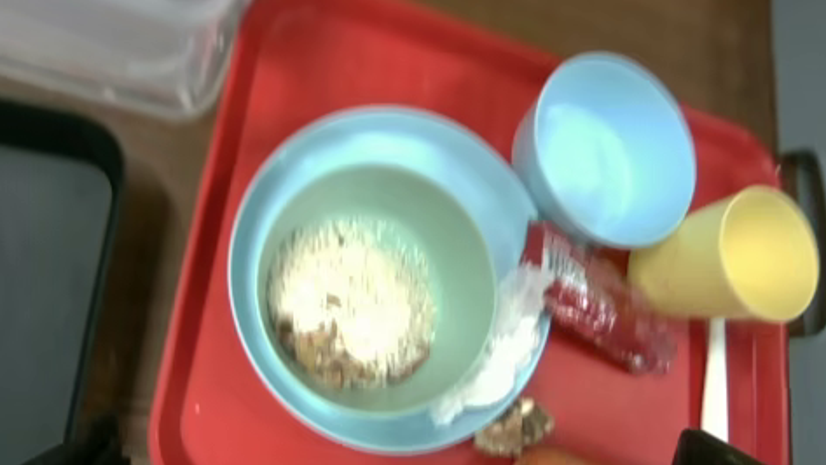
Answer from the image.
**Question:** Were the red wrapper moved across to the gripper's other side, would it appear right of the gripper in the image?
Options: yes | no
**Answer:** no

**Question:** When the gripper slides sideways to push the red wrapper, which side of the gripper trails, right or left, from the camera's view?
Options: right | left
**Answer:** left

